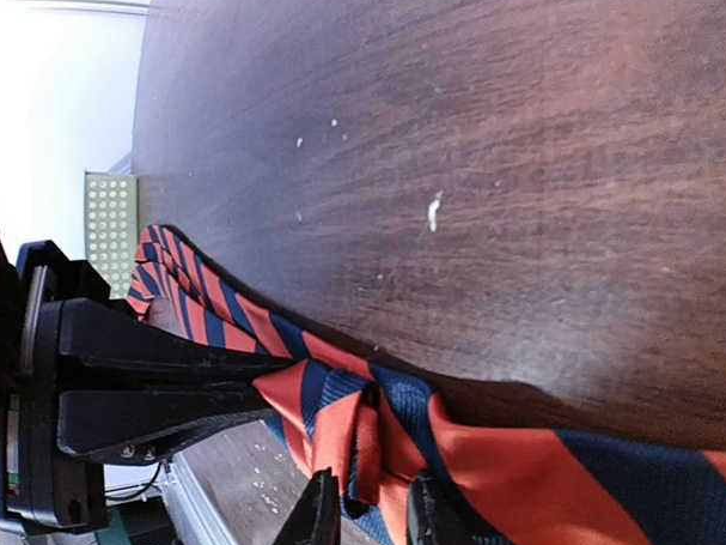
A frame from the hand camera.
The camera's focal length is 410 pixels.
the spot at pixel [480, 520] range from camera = 7.3 cm
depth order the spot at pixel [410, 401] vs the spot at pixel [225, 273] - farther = the spot at pixel [225, 273]
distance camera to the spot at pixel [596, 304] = 6.0 cm
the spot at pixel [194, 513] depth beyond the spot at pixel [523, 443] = 32.4 cm
